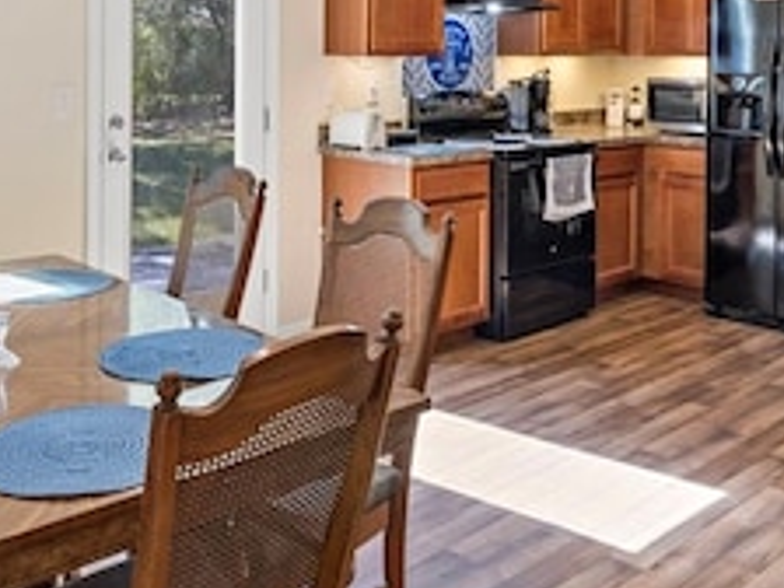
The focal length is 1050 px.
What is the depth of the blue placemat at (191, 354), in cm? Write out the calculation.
Edge pixels: (99, 360), (262, 347)
Physical size ≈ 32.6 cm
Size in pixels = √((262 - 99)² + (360 - 347)²) = 164 px
Depth = focal length × physical size / size in pixels = 1050 × 32.6 / 164 = 208.7 cm
